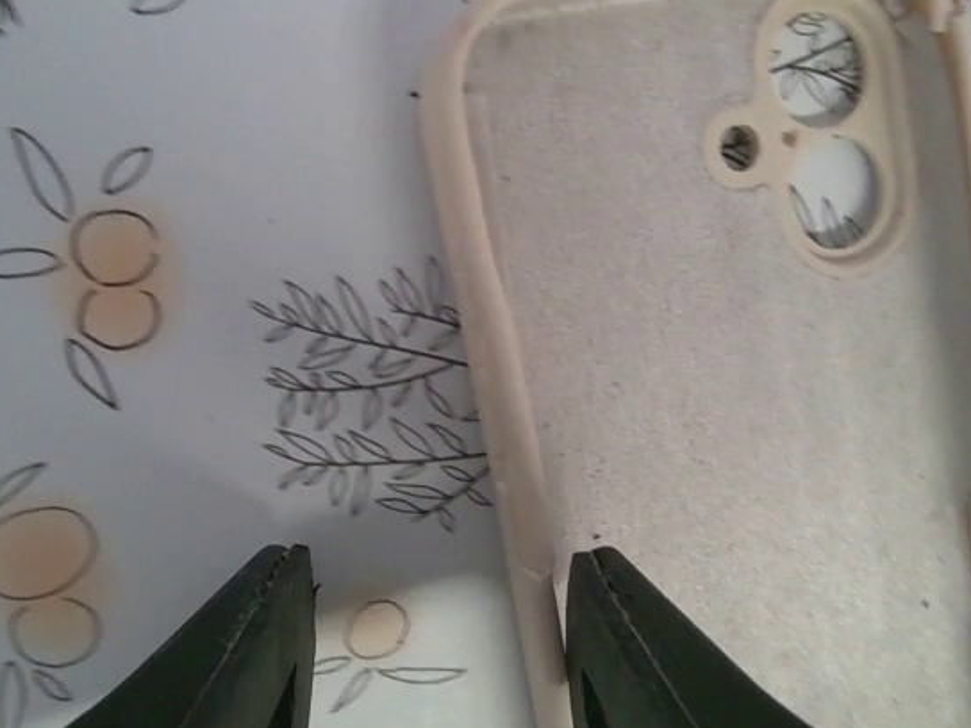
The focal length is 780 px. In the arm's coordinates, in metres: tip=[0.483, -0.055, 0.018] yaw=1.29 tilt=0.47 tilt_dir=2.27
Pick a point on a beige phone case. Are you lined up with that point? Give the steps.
Beige phone case: pixel (743, 373)
Going straight down, the gripper lands at: (427, 565)
Offset right in the image ~ 0.047 m
Offset up in the image ~ 0.024 m
Image right, in the arm's axes = (cos(yaw), sin(yaw)) = (cos(1.29), sin(1.29)) = (0.277, 0.961)
Image up, in the arm's axes = (-sin(yaw), cos(yaw)) = (-0.961, 0.277)
Move = offset right * image right + offset up * image up = 0.047 * (0.277, 0.961) + 0.024 * (-0.961, 0.277) = (-0.010, 0.052) m
New position = tip + move = (0.483, -0.055) + (-0.010, 0.052) = (0.473, -0.003) m
Length of the move = sqrt((-0.010)**2 + 0.052**2) = 0.053 m
Lined up (within 0.02 m)? 0.053 >= 0.02, so no
